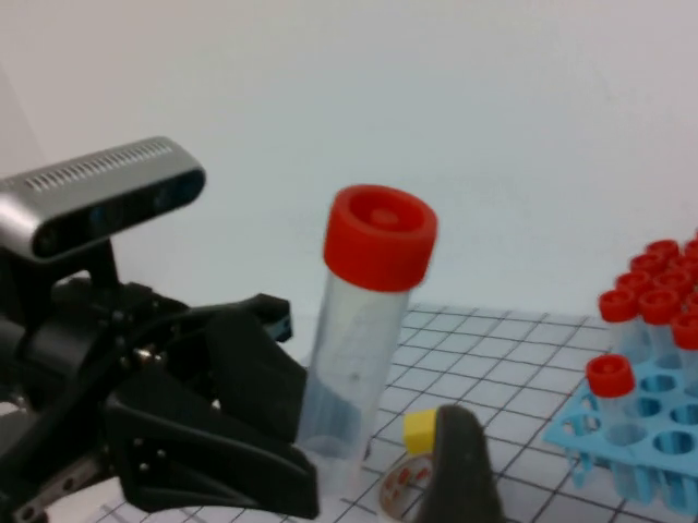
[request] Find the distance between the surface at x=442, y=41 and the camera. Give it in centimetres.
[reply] 65.3cm.
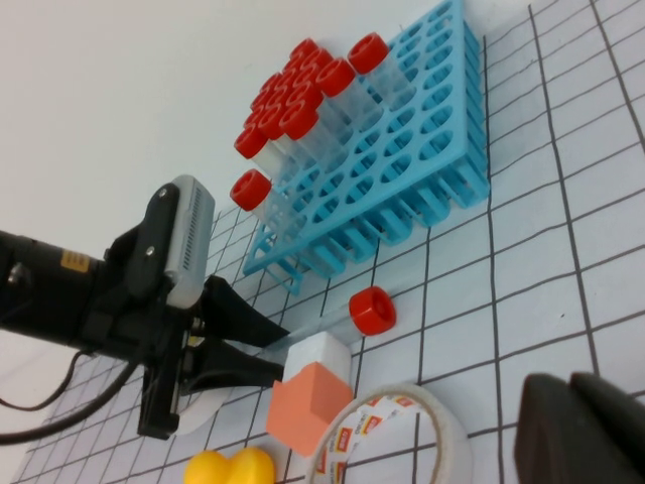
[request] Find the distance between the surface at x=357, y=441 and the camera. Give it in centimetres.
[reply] 33.6cm.
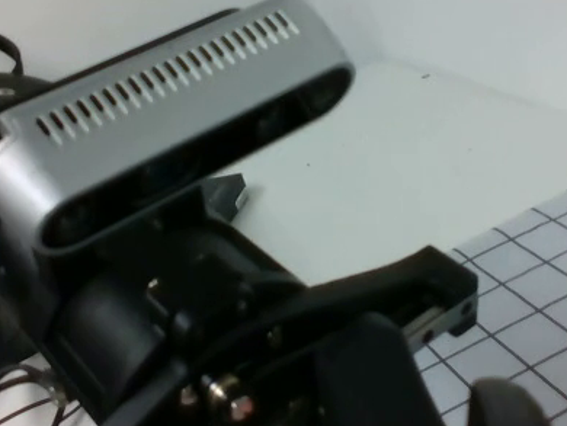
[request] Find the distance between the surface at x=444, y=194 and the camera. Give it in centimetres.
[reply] 80.7cm.
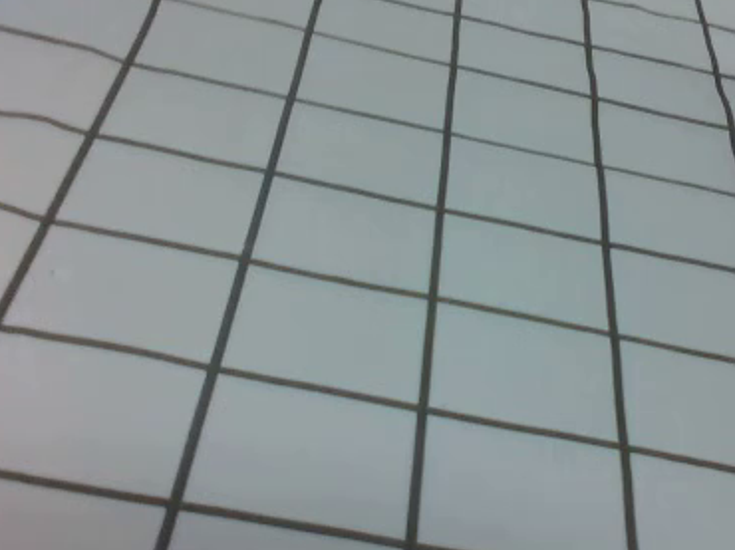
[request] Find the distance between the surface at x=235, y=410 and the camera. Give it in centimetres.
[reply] 25.7cm.
